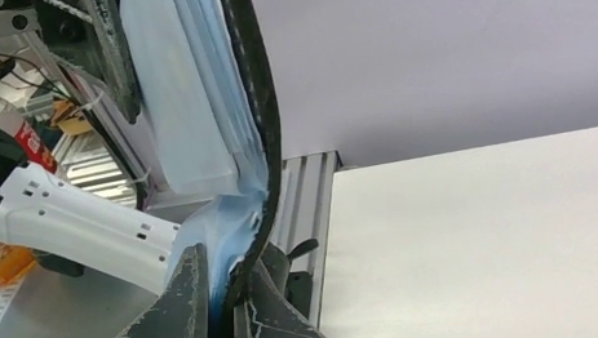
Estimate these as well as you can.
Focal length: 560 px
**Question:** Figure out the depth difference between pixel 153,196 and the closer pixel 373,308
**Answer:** roughly 25.6 cm

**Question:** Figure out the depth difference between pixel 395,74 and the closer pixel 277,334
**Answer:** roughly 60.9 cm

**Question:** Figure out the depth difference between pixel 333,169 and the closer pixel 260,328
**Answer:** roughly 66.4 cm

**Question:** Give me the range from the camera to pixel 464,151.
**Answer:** roughly 70.1 cm

